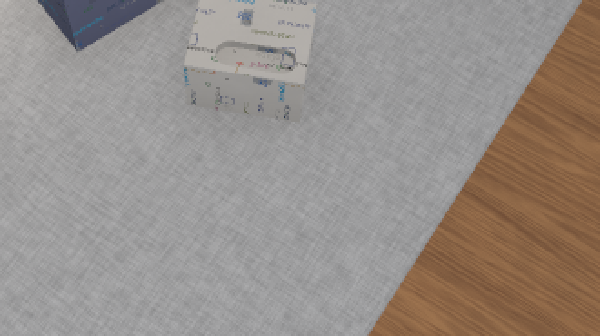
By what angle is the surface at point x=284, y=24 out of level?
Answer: 0 degrees.
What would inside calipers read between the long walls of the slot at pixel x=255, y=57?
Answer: 0.8 inches.
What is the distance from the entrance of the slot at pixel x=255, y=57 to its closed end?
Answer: 0.3 inches.
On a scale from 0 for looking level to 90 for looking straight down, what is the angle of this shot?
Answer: 65 degrees.
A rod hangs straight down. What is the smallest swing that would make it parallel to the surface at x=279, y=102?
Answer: 0 degrees.
